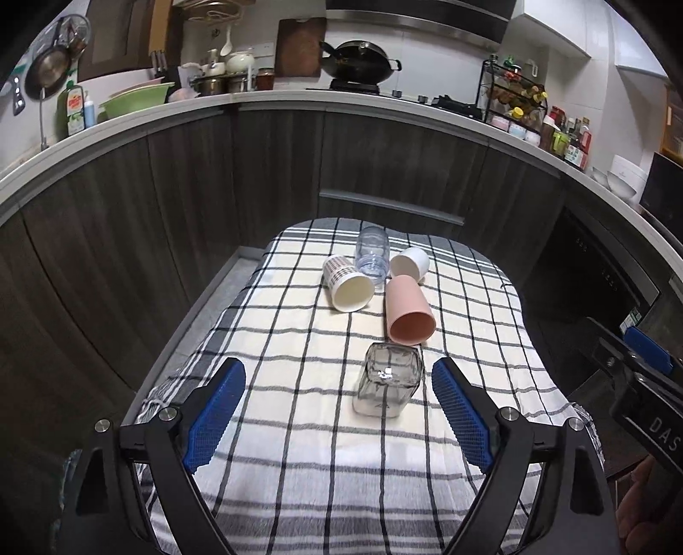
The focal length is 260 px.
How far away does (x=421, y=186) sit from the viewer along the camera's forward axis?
2.930 ft

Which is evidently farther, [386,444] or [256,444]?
[386,444]

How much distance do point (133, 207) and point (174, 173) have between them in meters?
0.192

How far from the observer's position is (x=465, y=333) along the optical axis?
435 millimetres

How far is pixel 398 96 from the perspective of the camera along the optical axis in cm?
75.7

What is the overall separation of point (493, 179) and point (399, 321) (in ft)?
2.535

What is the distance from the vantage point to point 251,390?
31.1cm

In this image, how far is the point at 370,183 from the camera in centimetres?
92.6

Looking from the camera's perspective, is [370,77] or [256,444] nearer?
[256,444]

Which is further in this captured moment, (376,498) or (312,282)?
(312,282)

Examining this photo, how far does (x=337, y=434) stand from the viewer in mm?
287

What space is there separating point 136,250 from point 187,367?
1.579 feet

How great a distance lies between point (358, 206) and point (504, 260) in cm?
69.0

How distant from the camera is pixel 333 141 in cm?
83.9

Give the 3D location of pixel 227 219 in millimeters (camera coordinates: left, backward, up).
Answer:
(484, -1045, 308)

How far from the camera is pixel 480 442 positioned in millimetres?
63

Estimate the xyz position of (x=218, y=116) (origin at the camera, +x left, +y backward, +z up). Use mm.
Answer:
(439, -730, 633)

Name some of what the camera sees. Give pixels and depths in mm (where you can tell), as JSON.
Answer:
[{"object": "clear plastic cup", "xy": [372, 255]}, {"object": "checked cloth", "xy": [299, 426], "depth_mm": 286}, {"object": "patterned cream cup", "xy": [348, 284], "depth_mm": 415}, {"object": "pink cup", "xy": [407, 313]}, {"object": "white cup", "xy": [410, 262], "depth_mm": 474}, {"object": "clear square glass cup", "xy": [388, 384]}]
